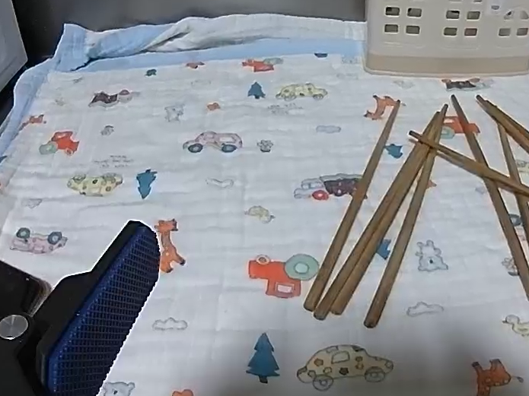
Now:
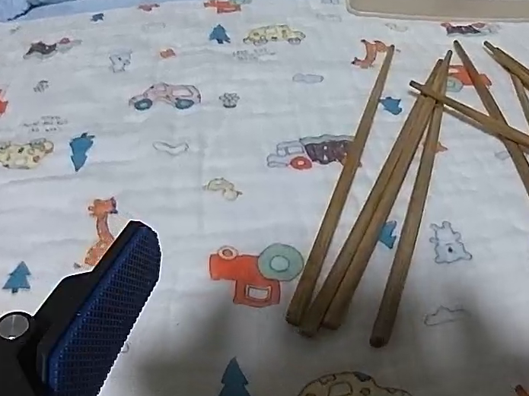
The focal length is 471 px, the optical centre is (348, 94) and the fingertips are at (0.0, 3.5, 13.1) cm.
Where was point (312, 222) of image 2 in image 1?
[327, 239]
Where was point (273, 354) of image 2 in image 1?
[293, 331]
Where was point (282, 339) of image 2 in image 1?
[301, 320]
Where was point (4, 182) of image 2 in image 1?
[81, 206]
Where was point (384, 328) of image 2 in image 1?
[375, 315]
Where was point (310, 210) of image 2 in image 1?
[326, 231]
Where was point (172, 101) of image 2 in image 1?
[219, 146]
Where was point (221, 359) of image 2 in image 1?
[255, 333]
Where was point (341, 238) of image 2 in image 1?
[348, 250]
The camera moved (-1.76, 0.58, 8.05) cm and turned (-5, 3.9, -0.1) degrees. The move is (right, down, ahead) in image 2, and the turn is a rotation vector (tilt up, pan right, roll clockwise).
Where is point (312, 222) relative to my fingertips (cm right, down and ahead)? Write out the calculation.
In image 1: (327, 239)
Lens distortion: too large to triangulate
Depth ≈ 23.6 cm
Right of the camera ≈ -1.9 cm
Down from the camera ≈ 6.6 cm
From the fingertips = (right, down, depth) − fingertips = (-1.9, 6.6, 23.6) − (0.0, 3.5, 13.1) = (-1.9, 3.1, 10.5) cm
Is that point where the fingertips would close? no
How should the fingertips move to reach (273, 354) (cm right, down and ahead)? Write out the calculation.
In image 1: (293, 331)
Lens distortion: noticeable, but triangulation still works here
With the camera's turn undone = (293, 331) rotated by (5, -3.9, 0.1) degrees = (263, 283)
Parallax in y = 283 − 354 = -71 px
Pixels from centre = 283 − 94 = 189 px
Depth = (focal length × move down − pixels from centre × move ahead) ÷ parallax = (471 × 0.58 − 189 × 8.05) ÷ (-71) = (273.18 − 1521.45) ÷ (-71) = -1248.27 ÷ (-71) = 17.6 cm
Right of the camera ≈ -3.2 cm
Down from the camera ≈ 11.1 cm
From the fingertips = (right, down, depth) − fingertips = (-3.2, 11.1, 17.6) − (0.0, 3.5, 13.1) = (-3.2, 7.6, 4.5) cm
Is that point where the fingertips would close? no
